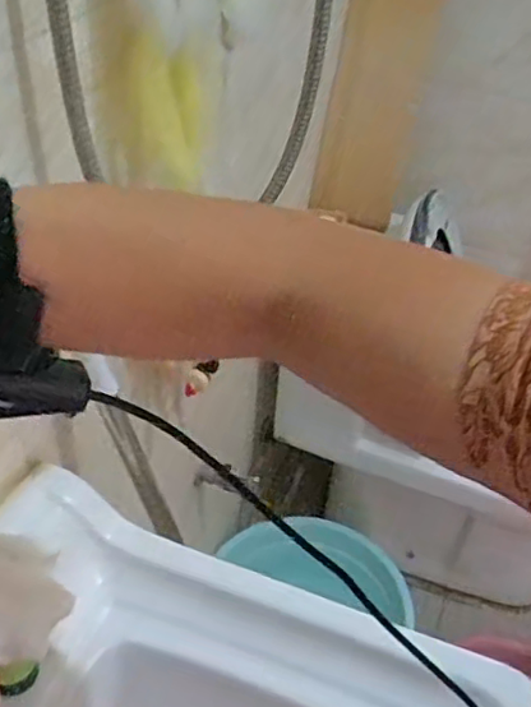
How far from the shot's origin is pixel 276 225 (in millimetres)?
310

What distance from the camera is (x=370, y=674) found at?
0.592 m

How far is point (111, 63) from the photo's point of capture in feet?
1.928

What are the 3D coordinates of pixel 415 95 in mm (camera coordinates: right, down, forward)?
(271, -465, 1324)

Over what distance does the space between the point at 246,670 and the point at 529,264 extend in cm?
122.5

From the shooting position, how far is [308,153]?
4.487 ft

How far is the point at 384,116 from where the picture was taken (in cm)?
135.4

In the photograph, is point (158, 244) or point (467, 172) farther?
point (467, 172)

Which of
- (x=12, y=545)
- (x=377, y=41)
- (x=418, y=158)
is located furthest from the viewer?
(x=418, y=158)

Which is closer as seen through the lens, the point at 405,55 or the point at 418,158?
the point at 405,55

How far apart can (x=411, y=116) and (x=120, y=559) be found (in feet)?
3.352

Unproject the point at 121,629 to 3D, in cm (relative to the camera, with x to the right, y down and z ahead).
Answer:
(-12.1, 23.3, 62.0)

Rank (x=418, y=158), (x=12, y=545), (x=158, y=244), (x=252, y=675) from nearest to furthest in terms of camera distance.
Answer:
1. (x=158, y=244)
2. (x=12, y=545)
3. (x=252, y=675)
4. (x=418, y=158)

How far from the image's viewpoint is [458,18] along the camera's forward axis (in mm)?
1240

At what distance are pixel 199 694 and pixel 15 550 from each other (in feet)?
0.659

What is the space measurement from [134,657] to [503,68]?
115.6 cm

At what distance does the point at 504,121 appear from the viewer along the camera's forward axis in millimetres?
1387

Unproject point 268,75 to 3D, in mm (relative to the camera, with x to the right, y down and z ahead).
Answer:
(6, -416, 1109)

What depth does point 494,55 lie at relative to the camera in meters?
1.288

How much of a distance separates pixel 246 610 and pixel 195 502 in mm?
540

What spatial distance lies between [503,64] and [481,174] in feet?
0.742

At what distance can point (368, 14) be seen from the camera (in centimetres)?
116.2

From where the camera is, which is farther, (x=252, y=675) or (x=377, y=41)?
(x=377, y=41)
